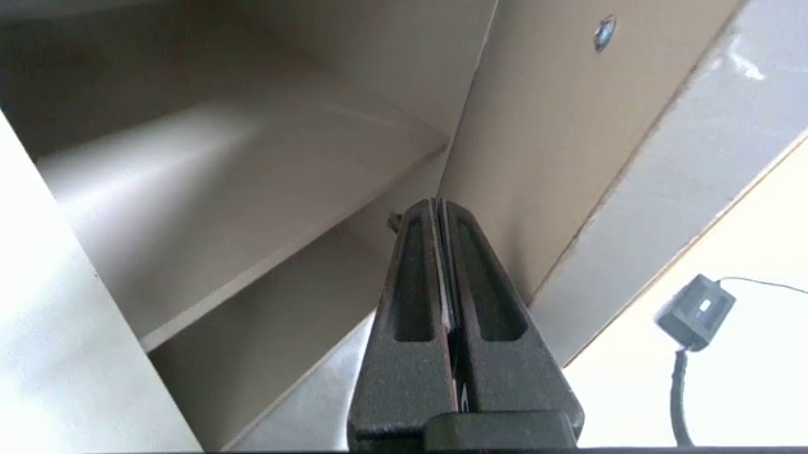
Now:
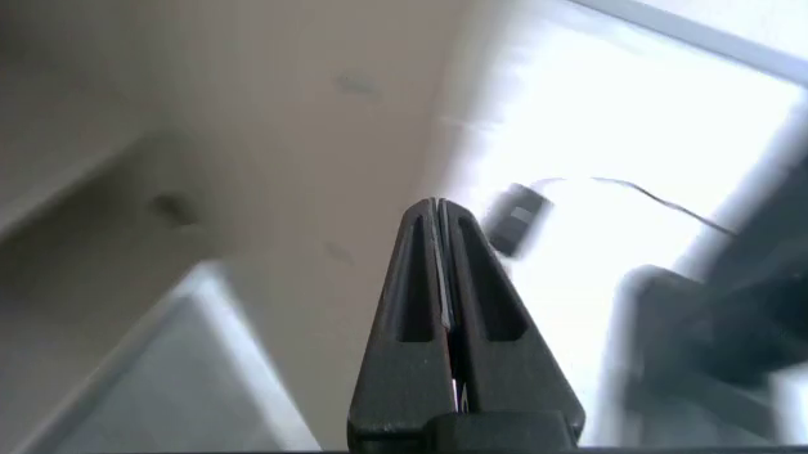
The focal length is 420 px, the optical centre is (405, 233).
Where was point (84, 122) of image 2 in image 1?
[378, 145]
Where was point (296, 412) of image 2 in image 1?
out of view
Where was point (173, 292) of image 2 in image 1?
[363, 320]
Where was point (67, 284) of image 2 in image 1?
[281, 288]
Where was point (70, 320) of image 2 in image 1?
[282, 323]
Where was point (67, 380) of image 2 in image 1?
[278, 380]
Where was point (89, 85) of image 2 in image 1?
[376, 114]
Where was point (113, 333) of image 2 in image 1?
[317, 343]
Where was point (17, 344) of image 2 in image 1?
[241, 335]
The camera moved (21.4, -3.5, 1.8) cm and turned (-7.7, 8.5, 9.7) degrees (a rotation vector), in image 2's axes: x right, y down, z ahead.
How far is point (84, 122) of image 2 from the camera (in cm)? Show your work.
Same point in image 1: (378, 145)
Lens distortion: small
Corrected for the turn = (378, 145) rotated by (7.7, -8.5, -9.7) degrees = (292, 93)
Parallax in x = 292 − 84 = 208 px
Pixels from centre = 292 − 405 = -113 px
Depth = (focal length × move right − pixels from centre × move ahead) / parallax = (420 × 21.4 − (-113) × 1.8) / 208 = (8988 − (-203.4)) / 208 = 9191.4 / 208 = 44.2 cm
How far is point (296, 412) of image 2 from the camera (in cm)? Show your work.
Same point in image 1: out of view, so can't triangulate
Estimated depth ≈ 70.8 cm
